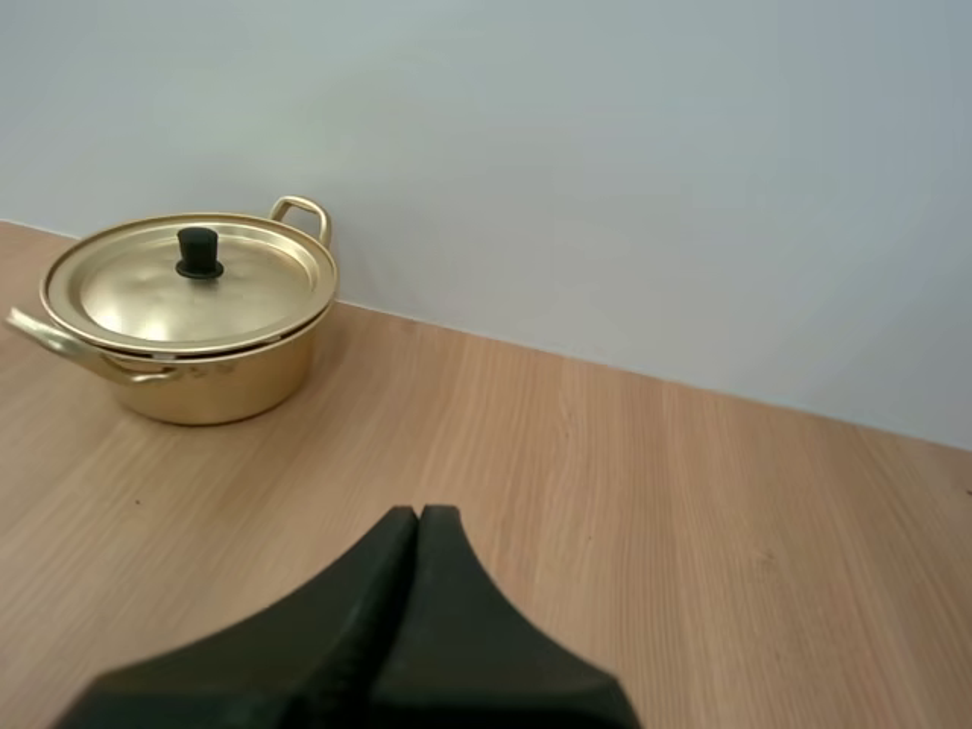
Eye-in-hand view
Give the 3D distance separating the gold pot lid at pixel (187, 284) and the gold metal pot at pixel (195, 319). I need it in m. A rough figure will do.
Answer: 0.04 m
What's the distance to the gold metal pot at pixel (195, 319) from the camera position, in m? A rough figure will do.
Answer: 0.33 m
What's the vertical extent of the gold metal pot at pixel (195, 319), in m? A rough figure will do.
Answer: 0.10 m
